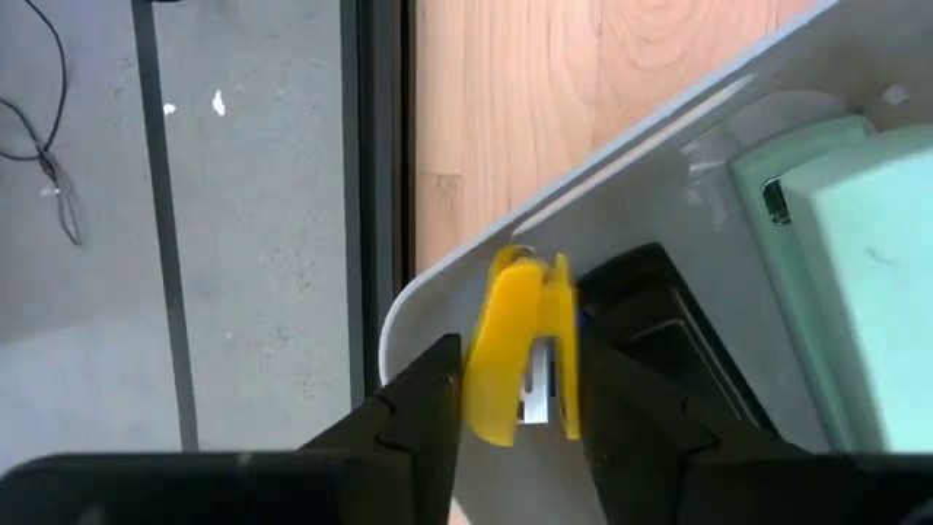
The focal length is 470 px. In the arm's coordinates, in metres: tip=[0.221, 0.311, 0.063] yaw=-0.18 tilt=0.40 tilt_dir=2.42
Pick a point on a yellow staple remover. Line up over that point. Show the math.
Yellow staple remover: at (518, 343)
Going straight down, the gripper lands at: (514, 350)
Error right in the picture ≈ 0.006 m
Error up in the picture ≈ 0.007 m
Picture right, in the arm's axes = (cos(yaw), sin(yaw)) = (cos(-0.18), sin(-0.18)) = (0.984, -0.179)
Picture up, in the arm's axes = (-sin(yaw), cos(yaw)) = (0.179, 0.984)
Move = error right * picture right + error up * picture up = 0.006 * (0.984, -0.179) + 0.007 * (0.179, 0.984) = (0.007, 0.006) m
Target = tip + move = (0.221, 0.311) + (0.007, 0.006) = (0.228, 0.317) m
Length of the move = sqrt(0.007^2 + 0.006^2) = 0.009 m
Lined up to begin with (within 0.02 m)? 0.009 < 0.02, so yes
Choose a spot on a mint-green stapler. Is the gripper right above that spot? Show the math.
Mint-green stapler: at (860, 248)
Going straight down, the gripper lands at: (514, 350)
Error right in the picture ≈ 0.069 m
Error up in the picture ≈ 0.025 m
Picture right, in the arm's axes = (cos(yaw), sin(yaw)) = (cos(-0.18), sin(-0.18)) = (0.984, -0.179)
Picture up, in the arm's axes = (-sin(yaw), cos(yaw)) = (0.179, 0.984)
Move = error right * picture right + error up * picture up = 0.069 * (0.984, -0.179) + 0.025 * (0.179, 0.984) = (0.072, 0.012) m
Target = tip + move = (0.221, 0.311) + (0.072, 0.012) = (0.293, 0.323) m
Length of the move = sqrt(0.072^2 + 0.012^2) = 0.073 m
Lined up (within 0.02 m)? 0.073 >= 0.02, so no
